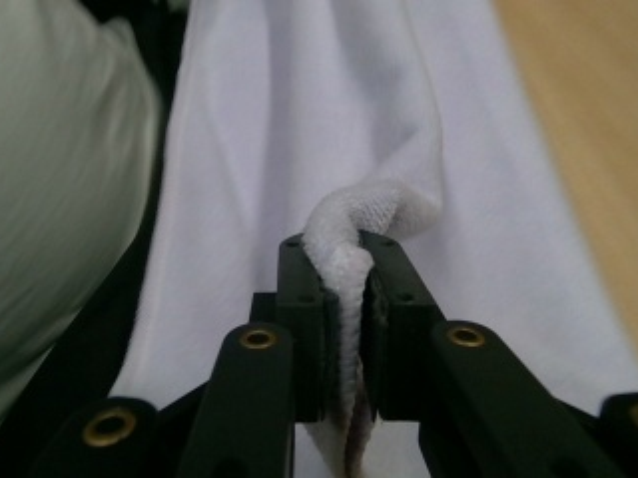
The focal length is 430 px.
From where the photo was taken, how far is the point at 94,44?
0.262m

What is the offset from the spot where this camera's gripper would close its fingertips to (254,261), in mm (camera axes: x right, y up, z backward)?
(-32, -4, -76)

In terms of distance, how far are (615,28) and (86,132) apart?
0.345 metres

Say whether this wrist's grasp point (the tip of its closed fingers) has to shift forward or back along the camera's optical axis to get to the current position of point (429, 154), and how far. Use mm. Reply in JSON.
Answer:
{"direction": "forward", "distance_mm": 80}

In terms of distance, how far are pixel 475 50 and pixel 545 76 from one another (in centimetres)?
4.5

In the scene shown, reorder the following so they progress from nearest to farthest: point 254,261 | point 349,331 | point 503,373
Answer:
point 503,373 < point 349,331 < point 254,261

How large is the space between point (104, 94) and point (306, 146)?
0.480ft

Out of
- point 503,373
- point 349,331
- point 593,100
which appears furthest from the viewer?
point 593,100

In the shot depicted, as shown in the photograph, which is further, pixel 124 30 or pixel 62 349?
pixel 124 30

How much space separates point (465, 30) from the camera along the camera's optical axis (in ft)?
0.917

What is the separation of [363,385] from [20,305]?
8.64 inches

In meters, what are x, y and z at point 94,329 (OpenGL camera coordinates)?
(-0.126, -0.051, -0.236)

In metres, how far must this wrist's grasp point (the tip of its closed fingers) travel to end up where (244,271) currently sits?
0.083

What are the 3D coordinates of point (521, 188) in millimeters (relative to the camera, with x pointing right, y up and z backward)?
(103, 26, -226)

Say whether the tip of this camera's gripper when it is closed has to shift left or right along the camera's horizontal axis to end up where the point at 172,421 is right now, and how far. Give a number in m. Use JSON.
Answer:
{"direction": "left", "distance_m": 0.025}

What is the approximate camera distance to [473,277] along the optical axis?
7.95 inches

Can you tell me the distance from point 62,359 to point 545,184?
0.272m

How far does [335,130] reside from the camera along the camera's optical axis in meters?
0.207

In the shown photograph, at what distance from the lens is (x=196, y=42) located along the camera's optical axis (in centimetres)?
26.2

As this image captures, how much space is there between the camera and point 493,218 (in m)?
0.217

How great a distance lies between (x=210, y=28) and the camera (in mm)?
270

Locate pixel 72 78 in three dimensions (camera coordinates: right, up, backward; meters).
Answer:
(-0.142, 0.092, -0.242)

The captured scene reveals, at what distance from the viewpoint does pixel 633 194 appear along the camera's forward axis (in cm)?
22.5

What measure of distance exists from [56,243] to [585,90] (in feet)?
1.034

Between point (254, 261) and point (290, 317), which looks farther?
point (254, 261)

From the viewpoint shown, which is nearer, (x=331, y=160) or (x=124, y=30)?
(x=331, y=160)

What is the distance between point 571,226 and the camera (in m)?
0.216
